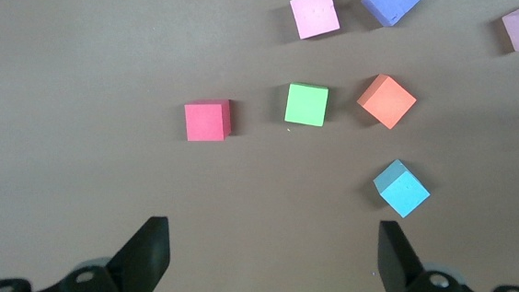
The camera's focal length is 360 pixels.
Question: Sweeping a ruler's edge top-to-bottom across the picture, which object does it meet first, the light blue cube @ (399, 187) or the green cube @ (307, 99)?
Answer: the green cube

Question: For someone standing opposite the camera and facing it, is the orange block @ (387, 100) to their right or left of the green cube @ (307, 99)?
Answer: left

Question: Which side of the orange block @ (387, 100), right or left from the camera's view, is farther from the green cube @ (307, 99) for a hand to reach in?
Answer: right

